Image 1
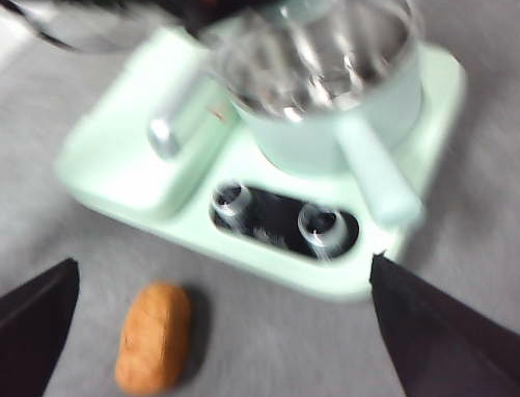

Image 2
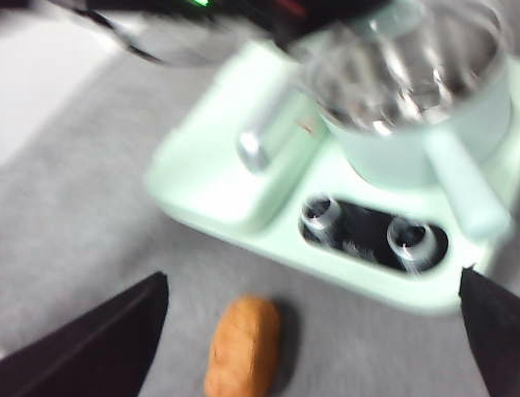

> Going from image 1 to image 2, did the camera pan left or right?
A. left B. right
A.
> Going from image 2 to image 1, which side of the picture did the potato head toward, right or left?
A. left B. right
A.
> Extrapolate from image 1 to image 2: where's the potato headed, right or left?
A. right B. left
A.
